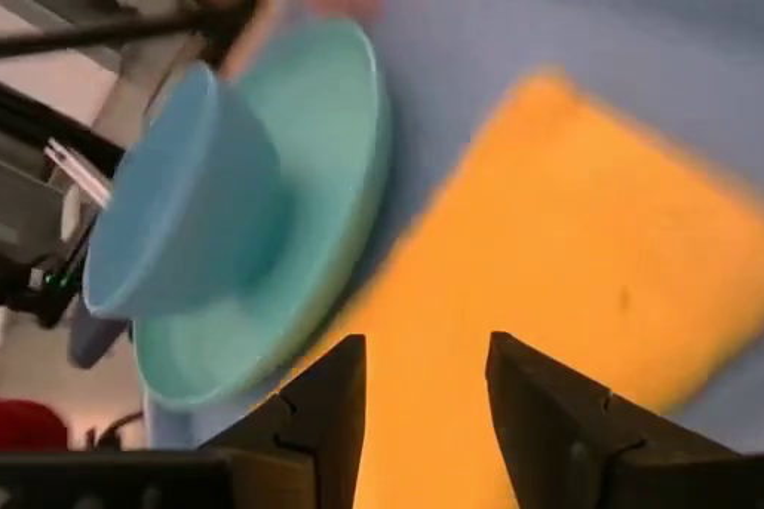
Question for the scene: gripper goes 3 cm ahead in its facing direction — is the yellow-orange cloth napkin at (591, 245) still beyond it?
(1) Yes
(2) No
(1)
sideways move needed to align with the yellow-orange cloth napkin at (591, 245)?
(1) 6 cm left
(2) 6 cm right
(2)
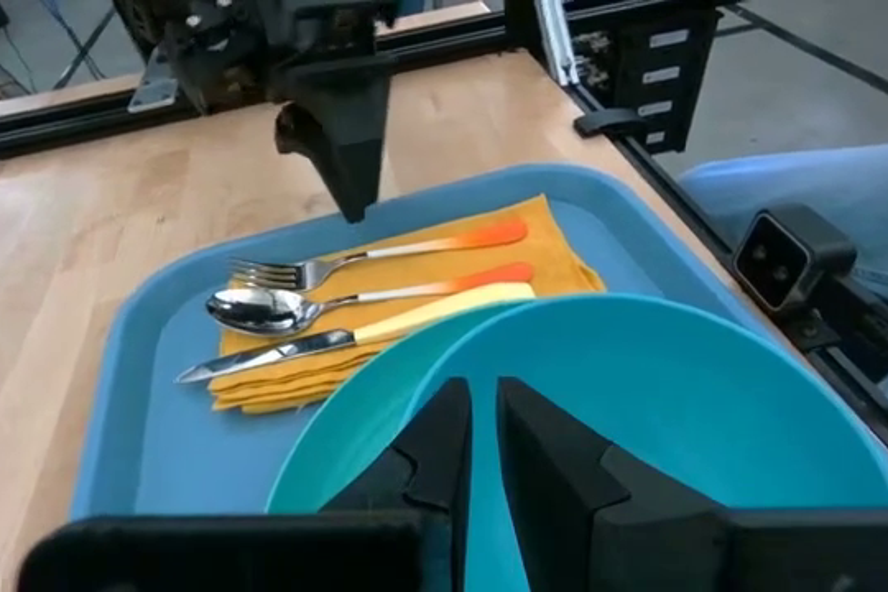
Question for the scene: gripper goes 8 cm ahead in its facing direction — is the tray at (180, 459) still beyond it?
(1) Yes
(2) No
(1)
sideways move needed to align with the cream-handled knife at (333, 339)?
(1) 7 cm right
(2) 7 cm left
(2)
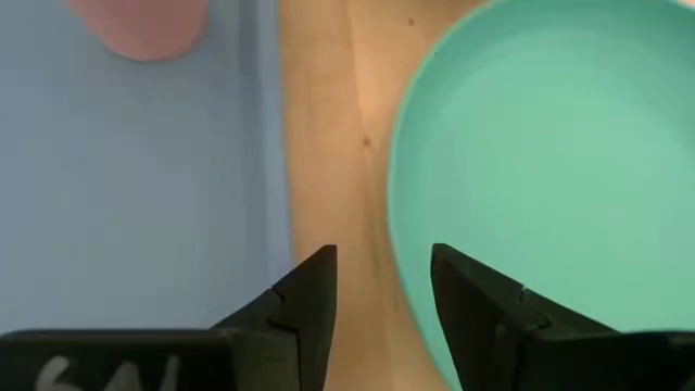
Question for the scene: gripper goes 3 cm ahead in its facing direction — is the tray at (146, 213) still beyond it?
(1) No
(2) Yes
(2)
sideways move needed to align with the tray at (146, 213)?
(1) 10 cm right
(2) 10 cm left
(2)
